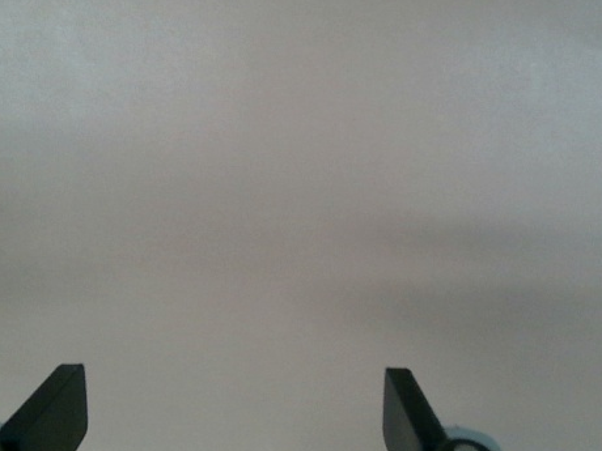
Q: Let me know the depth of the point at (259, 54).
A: 50.1 centimeters
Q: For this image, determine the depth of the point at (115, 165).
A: 51.9 centimeters
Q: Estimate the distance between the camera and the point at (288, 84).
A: 50.8 centimeters
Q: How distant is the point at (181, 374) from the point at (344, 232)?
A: 24.2 centimeters
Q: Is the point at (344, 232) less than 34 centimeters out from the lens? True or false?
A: False
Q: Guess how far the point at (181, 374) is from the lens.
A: 56.8 centimeters
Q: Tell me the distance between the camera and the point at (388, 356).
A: 57.2 centimeters
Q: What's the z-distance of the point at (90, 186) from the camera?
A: 52.2 centimeters
